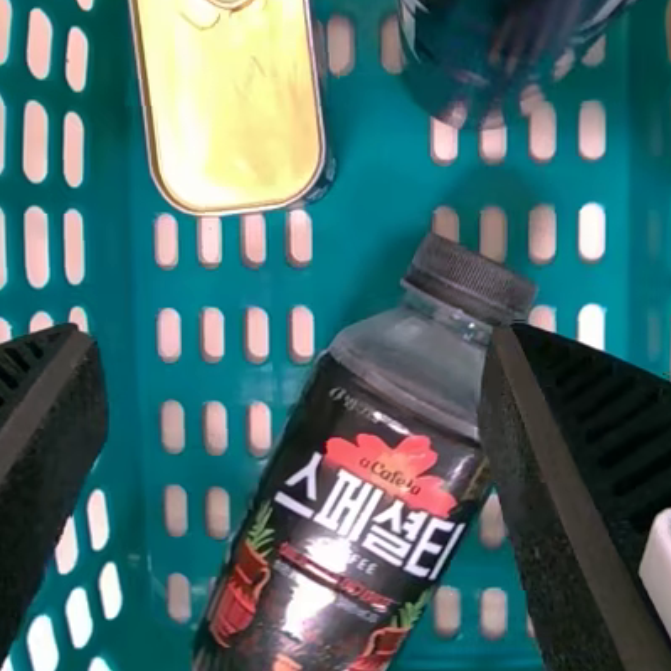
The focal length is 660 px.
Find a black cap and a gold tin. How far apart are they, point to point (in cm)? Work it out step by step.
Black cap: pixel (458, 276), depth ≈ 19.7 cm
Gold tin: pixel (222, 21), depth ≈ 20.2 cm
Offset across the image ≈ 10.7 cm
Depth offset = 20.2 − 19.7 = 0.5 cm
Total distance = √(offset across the image² + depth offset²) = √(10.7² + 0.5²) = 10.7 cm
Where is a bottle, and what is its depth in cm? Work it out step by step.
Pixel: (375, 480)
Edge pixels: (280, 446), (462, 532)
Apparent size = √((462 − 280)² + (532 − 446)²) = 201 px
Actual size ≈ 5.9 cm
Distance = focal length × actual size / apparent size = 660 × 5.9 / 201 = 19.4 cm
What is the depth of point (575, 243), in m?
0.242
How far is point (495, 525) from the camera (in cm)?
25.2
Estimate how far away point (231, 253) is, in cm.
25.8
